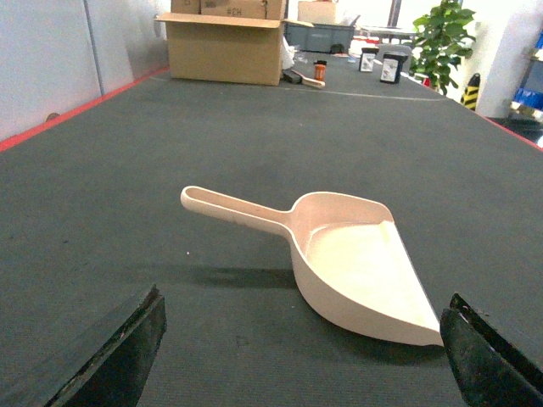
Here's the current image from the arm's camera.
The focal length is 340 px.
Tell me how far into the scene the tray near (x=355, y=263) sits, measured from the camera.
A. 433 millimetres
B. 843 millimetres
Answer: A
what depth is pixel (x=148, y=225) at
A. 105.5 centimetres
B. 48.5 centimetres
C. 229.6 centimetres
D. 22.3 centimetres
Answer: B
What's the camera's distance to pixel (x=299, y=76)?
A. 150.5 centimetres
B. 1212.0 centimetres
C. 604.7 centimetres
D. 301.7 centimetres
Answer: A
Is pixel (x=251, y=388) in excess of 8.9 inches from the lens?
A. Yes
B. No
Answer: A
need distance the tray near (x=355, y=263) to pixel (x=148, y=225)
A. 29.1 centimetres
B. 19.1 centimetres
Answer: A
